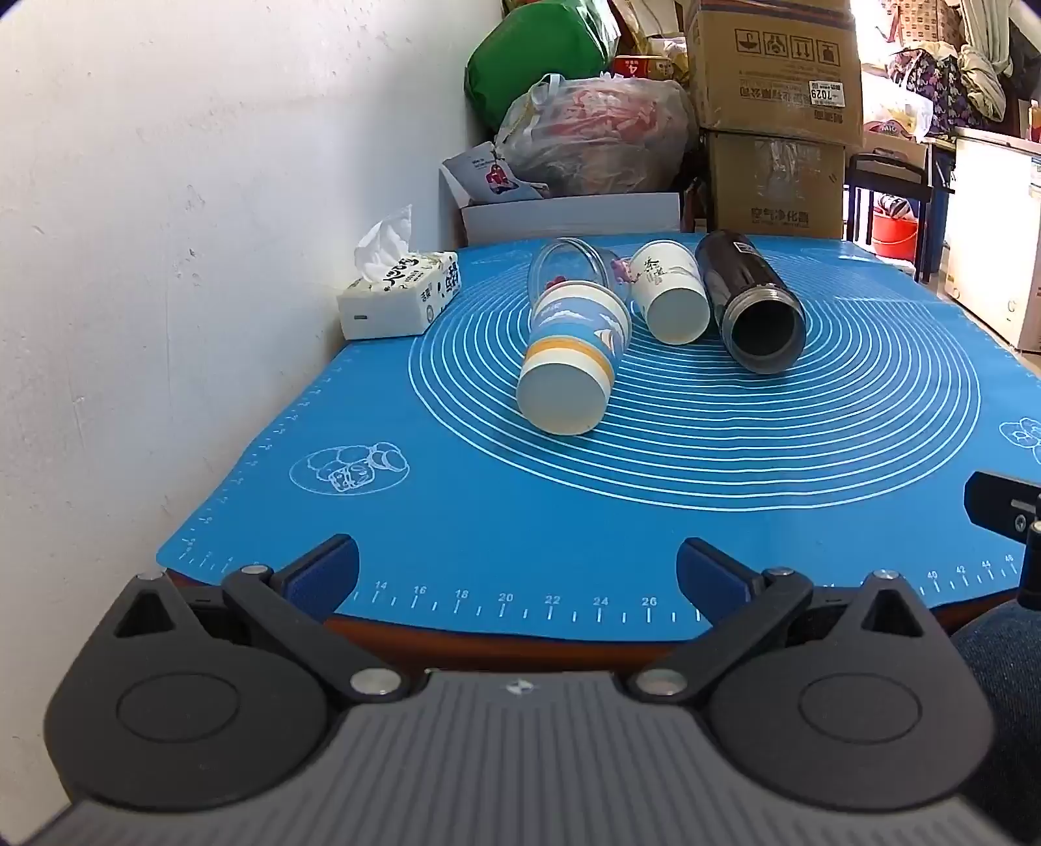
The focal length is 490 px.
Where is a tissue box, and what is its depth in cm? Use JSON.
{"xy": [414, 292], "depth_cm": 42.3}
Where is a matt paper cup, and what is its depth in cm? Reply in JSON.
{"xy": [580, 336], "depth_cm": 26.8}
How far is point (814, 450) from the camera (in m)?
0.24
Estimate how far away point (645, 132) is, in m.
0.69
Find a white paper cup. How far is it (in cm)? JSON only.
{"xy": [670, 295], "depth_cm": 33.9}
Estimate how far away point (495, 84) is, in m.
0.78
